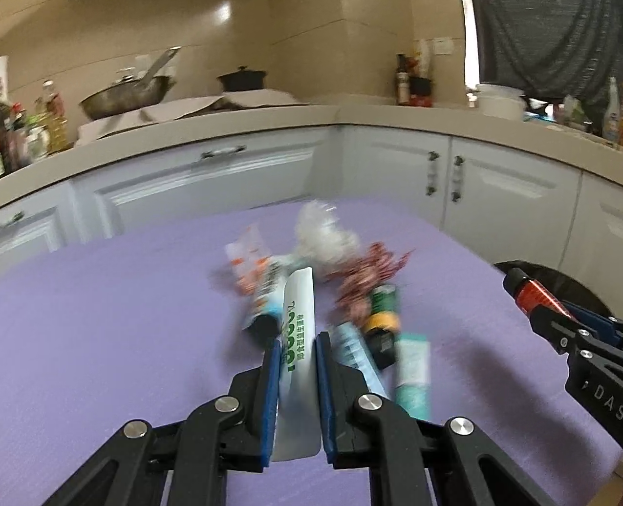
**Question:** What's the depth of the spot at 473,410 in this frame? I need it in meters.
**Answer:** 0.148 meters

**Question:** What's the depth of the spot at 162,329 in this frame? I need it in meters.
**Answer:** 0.226 meters

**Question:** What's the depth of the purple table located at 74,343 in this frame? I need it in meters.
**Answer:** 0.201 meters

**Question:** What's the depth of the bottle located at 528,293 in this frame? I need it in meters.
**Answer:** 0.160 meters

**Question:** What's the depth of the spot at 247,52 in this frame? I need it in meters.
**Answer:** 1.160 meters

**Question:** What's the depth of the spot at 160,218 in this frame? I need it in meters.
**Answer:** 0.690 meters

